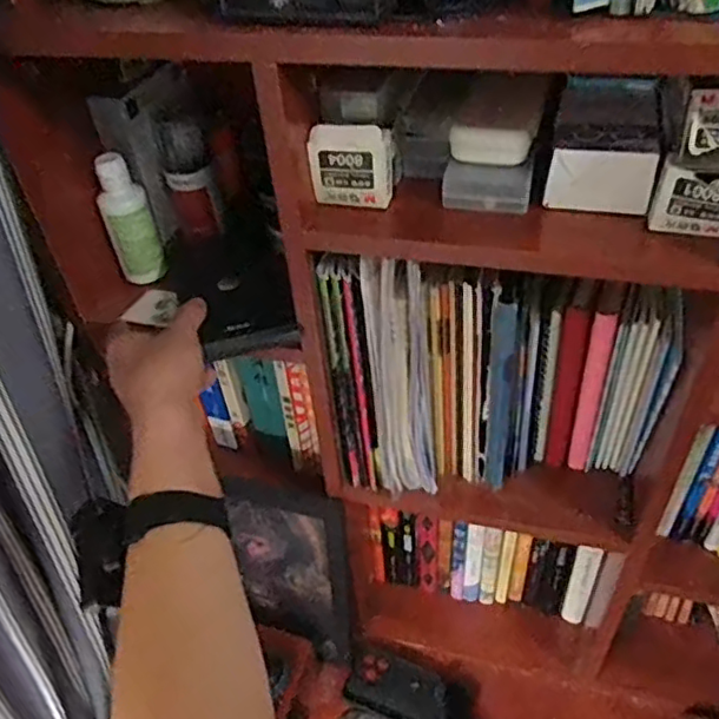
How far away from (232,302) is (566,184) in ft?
1.223

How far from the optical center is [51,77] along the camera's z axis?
54.8cm

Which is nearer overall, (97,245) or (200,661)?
(200,661)

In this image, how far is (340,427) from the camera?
0.652m

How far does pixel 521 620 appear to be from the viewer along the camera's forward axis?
3.019 feet

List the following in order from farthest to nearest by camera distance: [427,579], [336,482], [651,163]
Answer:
[427,579] > [336,482] > [651,163]

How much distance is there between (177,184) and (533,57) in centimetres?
38.9

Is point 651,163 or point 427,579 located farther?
point 427,579

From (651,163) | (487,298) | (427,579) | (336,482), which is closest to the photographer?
(651,163)

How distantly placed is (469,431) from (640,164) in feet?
0.987

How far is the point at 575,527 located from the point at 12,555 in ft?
1.699

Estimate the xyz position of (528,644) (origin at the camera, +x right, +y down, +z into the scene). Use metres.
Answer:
(0.227, 0.382, 0.897)

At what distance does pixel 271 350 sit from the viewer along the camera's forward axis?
1.875 ft

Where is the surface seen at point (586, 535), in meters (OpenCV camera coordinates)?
(0.223, 0.173, 0.657)

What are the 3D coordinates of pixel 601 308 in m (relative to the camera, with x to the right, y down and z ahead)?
(0.206, -0.044, 0.569)

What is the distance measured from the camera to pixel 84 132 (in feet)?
1.941

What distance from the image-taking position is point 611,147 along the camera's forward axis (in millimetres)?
459

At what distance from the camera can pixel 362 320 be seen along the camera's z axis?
0.548 metres

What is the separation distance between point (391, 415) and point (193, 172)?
0.994ft

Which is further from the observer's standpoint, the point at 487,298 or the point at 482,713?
the point at 482,713

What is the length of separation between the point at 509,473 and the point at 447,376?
0.478ft

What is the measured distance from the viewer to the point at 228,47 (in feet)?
1.353

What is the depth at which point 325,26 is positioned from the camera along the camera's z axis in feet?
1.304
